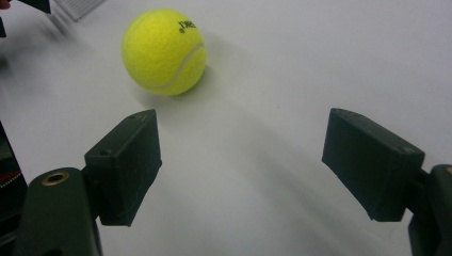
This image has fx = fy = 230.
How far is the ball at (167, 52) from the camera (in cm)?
17.0
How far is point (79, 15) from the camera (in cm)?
32.6
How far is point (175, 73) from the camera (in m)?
0.17
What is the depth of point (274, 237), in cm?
12.9
